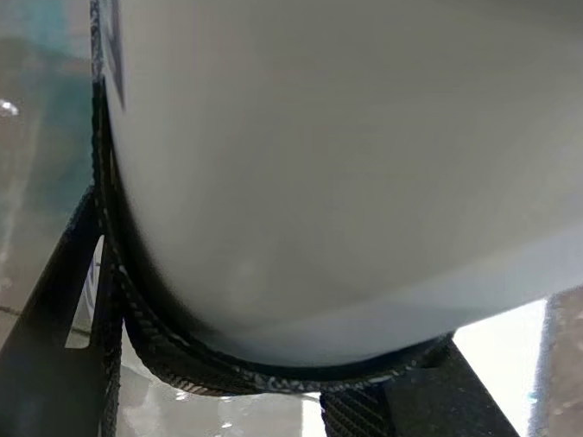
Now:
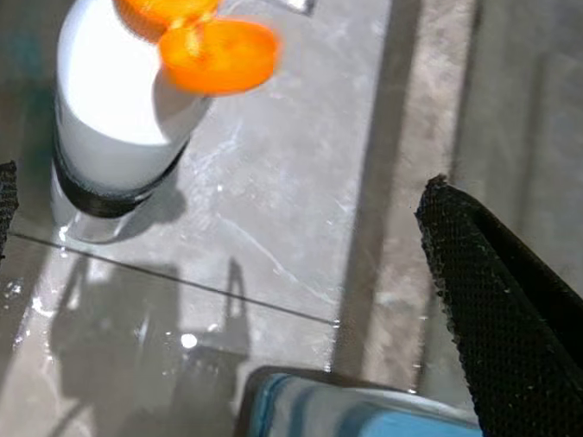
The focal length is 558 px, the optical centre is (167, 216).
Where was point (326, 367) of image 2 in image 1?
out of view
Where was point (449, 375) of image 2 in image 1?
out of view
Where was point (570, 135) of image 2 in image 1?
out of view
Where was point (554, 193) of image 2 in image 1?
out of view
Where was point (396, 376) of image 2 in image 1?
out of view
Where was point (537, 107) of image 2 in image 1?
out of view
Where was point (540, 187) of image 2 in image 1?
out of view
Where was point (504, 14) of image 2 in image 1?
out of view
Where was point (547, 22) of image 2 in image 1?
out of view
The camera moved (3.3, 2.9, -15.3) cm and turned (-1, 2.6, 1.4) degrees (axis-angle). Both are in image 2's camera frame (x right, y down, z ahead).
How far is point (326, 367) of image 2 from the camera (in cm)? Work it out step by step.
Same point in image 1: out of view, so can't triangulate
Depth by eye ≈ 41.2 cm
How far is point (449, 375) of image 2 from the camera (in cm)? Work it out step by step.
Same point in image 1: out of view, so can't triangulate
Depth by eye ≈ 36.3 cm
